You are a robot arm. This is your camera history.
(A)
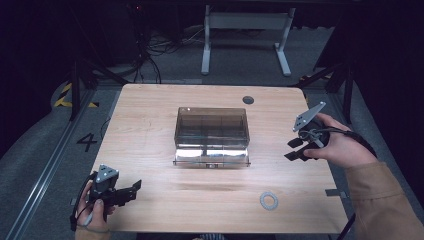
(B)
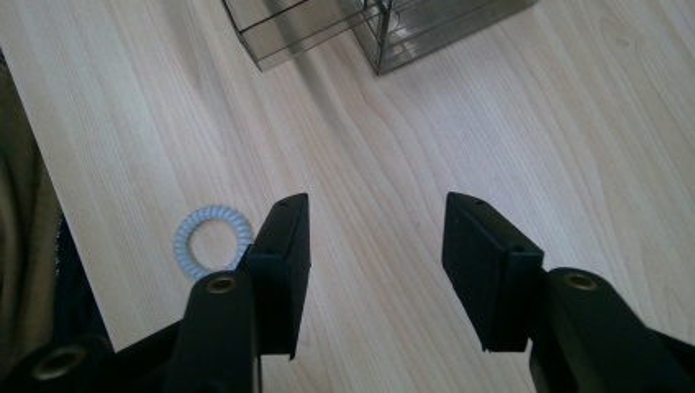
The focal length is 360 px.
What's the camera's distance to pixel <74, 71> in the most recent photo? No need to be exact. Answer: around 261 millimetres
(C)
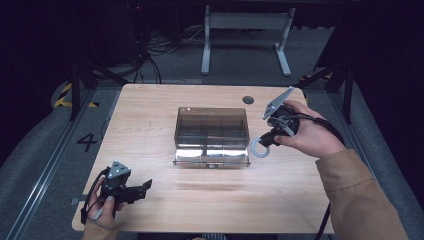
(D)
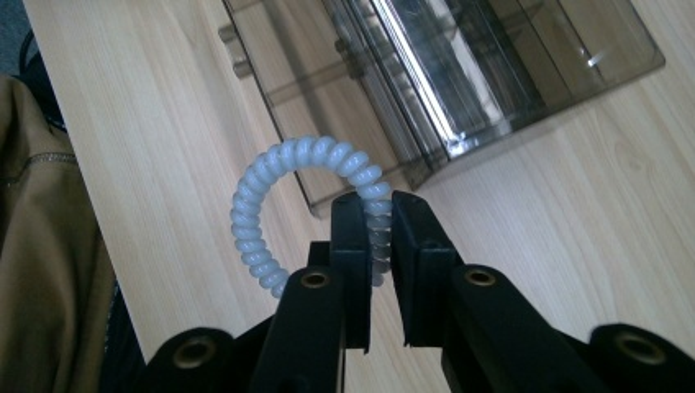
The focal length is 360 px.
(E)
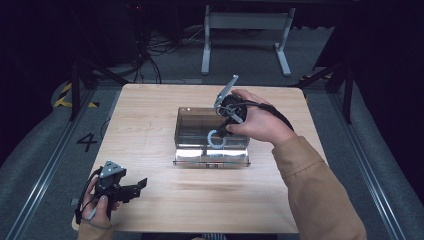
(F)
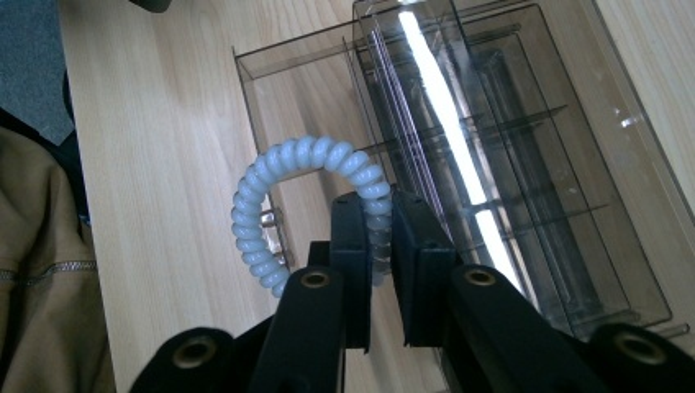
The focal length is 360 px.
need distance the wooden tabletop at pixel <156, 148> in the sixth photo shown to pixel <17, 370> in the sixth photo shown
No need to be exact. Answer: around 199 millimetres
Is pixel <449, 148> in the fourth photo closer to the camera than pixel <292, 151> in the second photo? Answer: yes
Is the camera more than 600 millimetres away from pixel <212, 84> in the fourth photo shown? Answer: no
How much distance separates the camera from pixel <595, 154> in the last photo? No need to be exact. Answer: around 280 millimetres
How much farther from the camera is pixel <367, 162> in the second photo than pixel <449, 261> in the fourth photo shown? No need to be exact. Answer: 176 millimetres
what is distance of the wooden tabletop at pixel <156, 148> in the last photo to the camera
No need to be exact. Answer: around 302 millimetres
